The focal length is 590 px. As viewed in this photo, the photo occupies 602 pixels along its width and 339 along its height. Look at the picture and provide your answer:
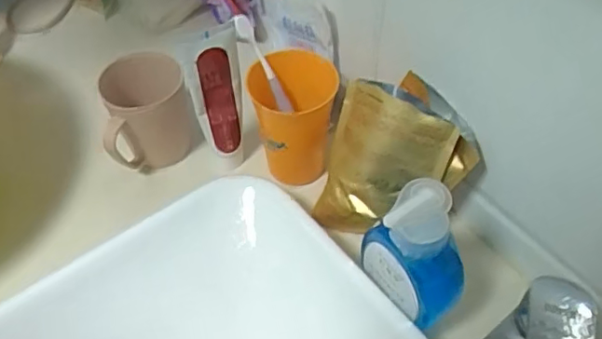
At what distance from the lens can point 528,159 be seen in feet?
2.26

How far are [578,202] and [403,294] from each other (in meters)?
0.32

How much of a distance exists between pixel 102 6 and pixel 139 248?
0.45 metres

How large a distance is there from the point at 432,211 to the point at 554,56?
1.072ft

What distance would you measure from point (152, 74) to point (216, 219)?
0.543ft

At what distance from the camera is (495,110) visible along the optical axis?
0.68 m

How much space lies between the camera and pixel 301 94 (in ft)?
1.92

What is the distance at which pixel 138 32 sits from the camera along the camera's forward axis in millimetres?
787

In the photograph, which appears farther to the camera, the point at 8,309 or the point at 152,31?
the point at 152,31

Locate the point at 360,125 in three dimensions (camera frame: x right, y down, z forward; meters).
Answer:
(0.053, -0.040, 0.527)

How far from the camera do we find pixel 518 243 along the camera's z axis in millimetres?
559

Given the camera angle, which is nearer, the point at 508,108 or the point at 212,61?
the point at 212,61

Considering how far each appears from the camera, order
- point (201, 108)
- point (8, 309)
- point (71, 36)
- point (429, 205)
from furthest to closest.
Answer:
point (71, 36)
point (201, 108)
point (8, 309)
point (429, 205)

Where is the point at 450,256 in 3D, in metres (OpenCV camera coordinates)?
(0.116, 0.067, 0.456)

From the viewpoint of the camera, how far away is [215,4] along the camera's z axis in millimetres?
751

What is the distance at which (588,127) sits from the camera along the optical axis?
0.65 m

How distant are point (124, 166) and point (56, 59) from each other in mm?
249

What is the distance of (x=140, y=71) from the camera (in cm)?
58.5

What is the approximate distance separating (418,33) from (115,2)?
445mm

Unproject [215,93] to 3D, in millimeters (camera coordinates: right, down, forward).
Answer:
(-80, -71, 555)

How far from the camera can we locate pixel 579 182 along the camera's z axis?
0.68m

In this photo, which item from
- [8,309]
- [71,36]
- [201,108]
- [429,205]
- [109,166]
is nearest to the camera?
[429,205]

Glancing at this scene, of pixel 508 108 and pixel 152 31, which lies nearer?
pixel 508 108
